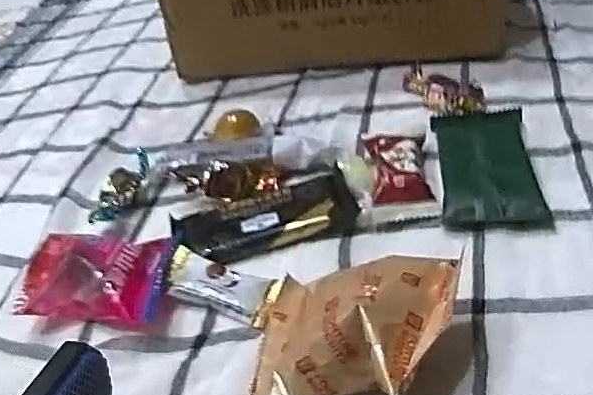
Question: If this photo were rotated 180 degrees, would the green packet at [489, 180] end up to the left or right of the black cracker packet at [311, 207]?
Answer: left

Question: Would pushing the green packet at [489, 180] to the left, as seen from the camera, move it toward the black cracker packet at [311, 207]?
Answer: yes

